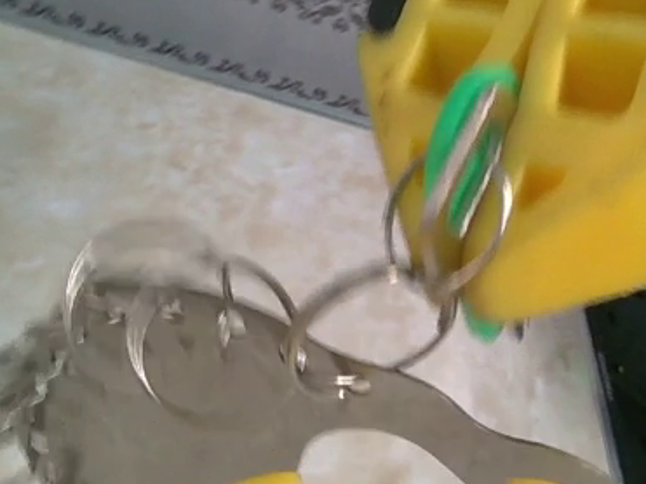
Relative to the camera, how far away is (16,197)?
462 mm

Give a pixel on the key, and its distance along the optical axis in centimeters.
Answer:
[464, 141], 7.5 centimeters

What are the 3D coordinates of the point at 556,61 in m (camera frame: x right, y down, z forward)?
(0.029, -0.022, 0.083)

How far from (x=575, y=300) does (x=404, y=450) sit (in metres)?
0.329

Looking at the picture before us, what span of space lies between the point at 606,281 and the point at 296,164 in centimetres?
48.0

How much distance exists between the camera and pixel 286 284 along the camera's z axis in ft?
1.532

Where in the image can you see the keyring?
(202,342)

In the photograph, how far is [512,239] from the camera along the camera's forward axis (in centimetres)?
7.9

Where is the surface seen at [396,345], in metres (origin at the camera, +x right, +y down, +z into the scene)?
(0.049, 0.069, 0.453)

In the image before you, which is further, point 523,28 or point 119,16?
point 119,16

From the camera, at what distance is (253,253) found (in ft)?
1.575

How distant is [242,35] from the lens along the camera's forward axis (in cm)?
67.2

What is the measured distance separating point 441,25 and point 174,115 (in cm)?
49.3

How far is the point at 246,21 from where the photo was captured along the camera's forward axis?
662 millimetres

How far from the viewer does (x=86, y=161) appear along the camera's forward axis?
0.501m

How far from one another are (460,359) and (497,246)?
15.47 inches

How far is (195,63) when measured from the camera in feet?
2.246

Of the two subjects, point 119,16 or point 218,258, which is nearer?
point 218,258

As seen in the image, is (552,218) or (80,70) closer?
(552,218)
